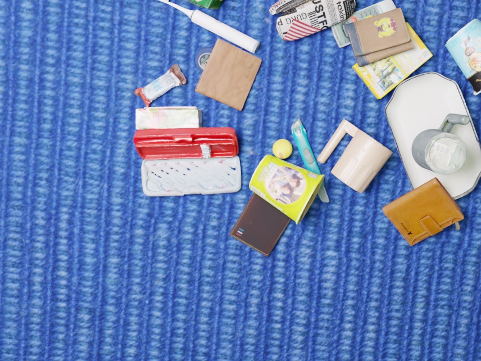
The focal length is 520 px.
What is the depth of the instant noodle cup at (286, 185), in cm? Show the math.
Opposite edges: (255, 168), (313, 201)
Physical size ≈ 13.2 cm
Size in the image = √((313 − 255)² + (201 − 168)²) = 67 px
Distance from the camera = focal length × physical size ÷ size in the image = 520 × 13.2 ÷ 67 = 102.4 cm
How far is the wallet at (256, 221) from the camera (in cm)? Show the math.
Opposite edges: (270, 204), (246, 245)
Physical size ≈ 9.8 cm
Size in the image = √((270 − 246)² + (245 − 204)²) = 48 px
Distance from the camera = focal length × physical size ÷ size in the image = 520 × 9.8 ÷ 48 = 106.2 cm
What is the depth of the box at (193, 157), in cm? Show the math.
Opposite edges: (141, 163), (239, 159)
Physical size ≈ 19.6 cm
Size in the image = √((239 − 141)² + (163 − 159)²) = 98 px
Distance from the camera = focal length × physical size ÷ size in the image = 520 × 19.6 ÷ 98 = 104.0 cm
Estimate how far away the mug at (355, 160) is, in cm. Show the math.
Opposite edges: (330, 138), (378, 172)
Physical size ≈ 11.9 cm
Size in the image = √((378 − 330)² + (172 − 138)²) = 59 px
Distance from the camera = focal length × physical size ÷ size in the image = 520 × 11.9 ÷ 59 = 104.9 cm
